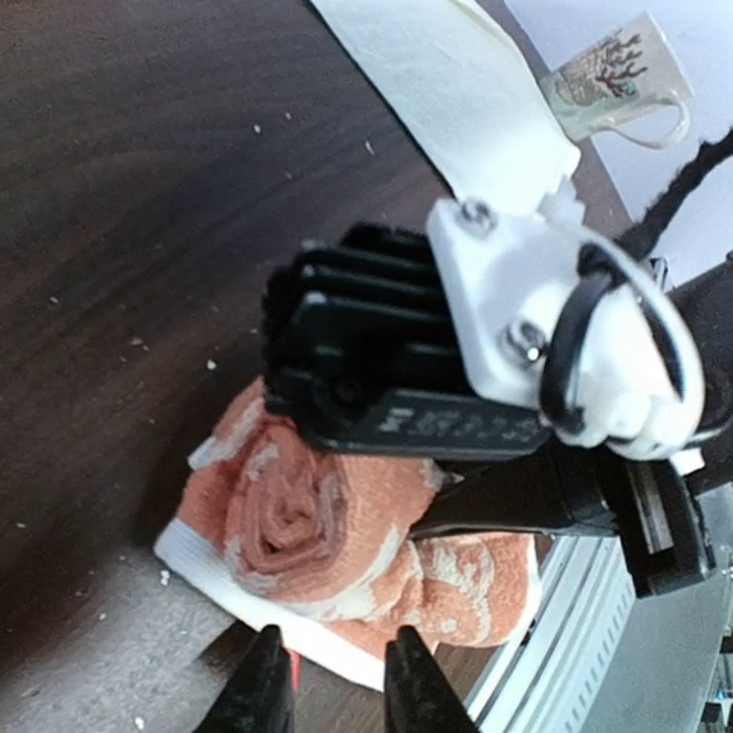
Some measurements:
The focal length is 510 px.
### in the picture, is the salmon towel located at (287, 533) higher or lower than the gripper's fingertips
Higher.

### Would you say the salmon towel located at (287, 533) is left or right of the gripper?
Left.

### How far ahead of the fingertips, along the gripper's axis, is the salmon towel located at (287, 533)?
3.6 centimetres.

